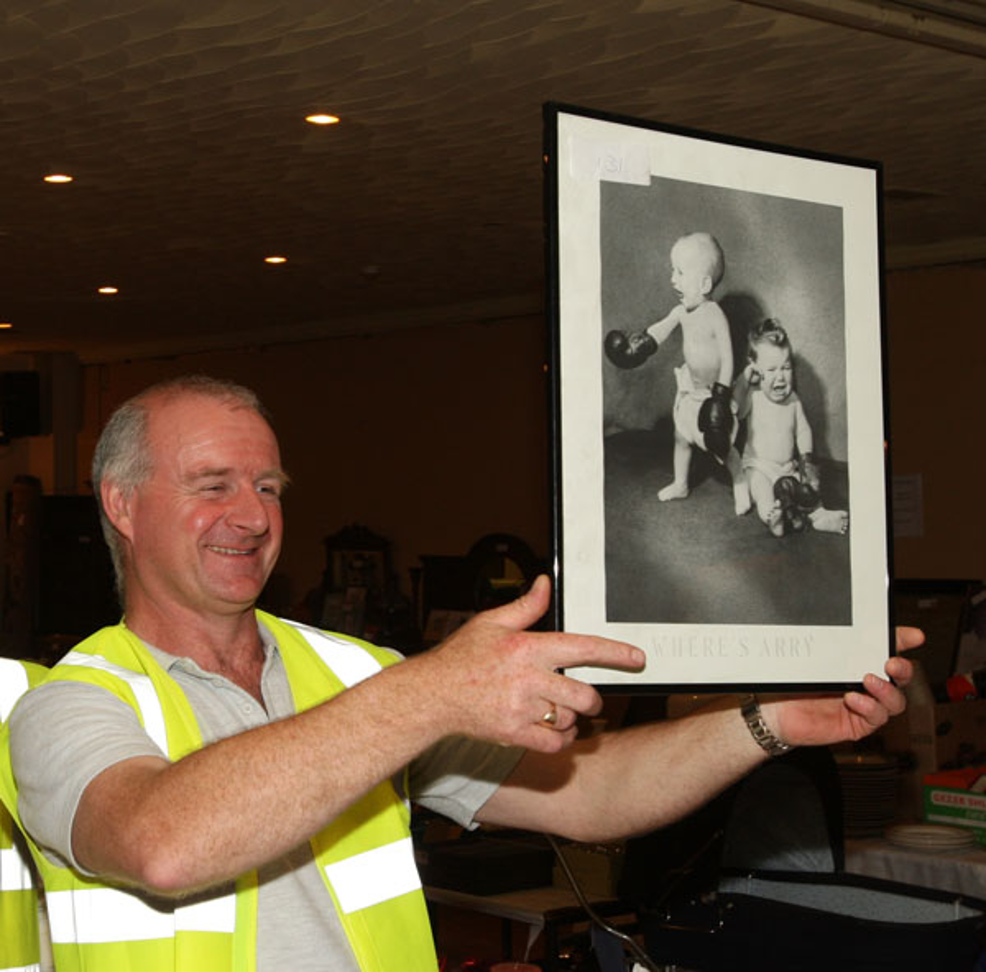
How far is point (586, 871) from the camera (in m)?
3.471
